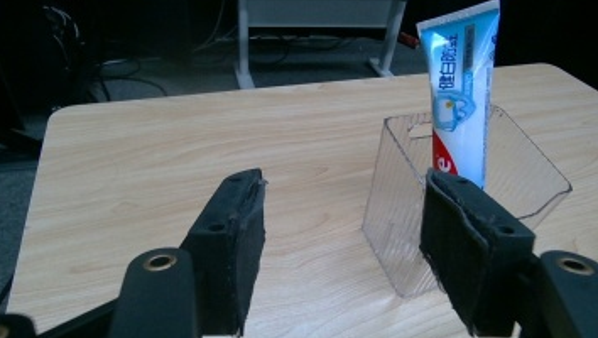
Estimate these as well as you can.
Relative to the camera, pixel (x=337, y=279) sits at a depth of 296 mm.
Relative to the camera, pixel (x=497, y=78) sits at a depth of 590 mm.
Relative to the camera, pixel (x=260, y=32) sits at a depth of 2011 mm.
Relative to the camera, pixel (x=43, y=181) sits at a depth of 344 mm.
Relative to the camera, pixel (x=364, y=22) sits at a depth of 1670 mm.
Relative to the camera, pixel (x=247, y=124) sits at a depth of 436 mm.
